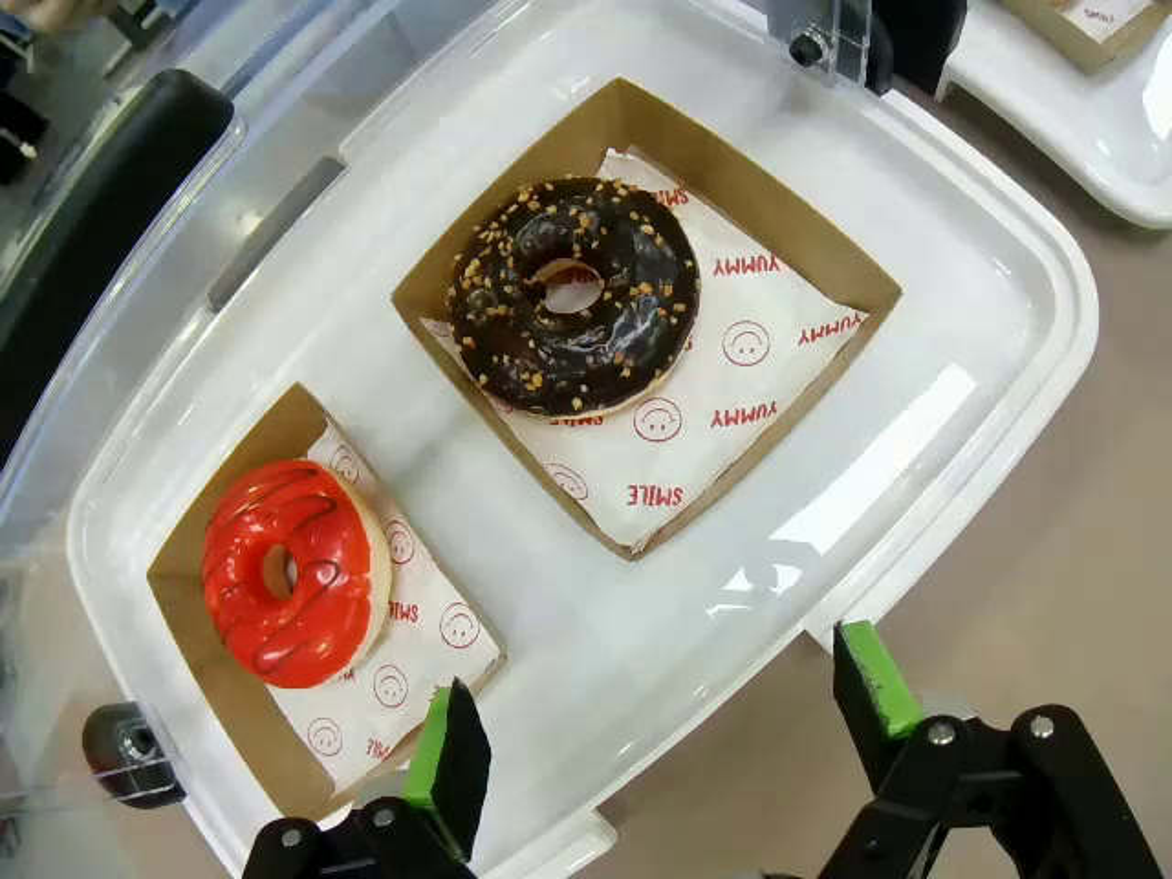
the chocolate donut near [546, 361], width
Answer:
8.9 cm
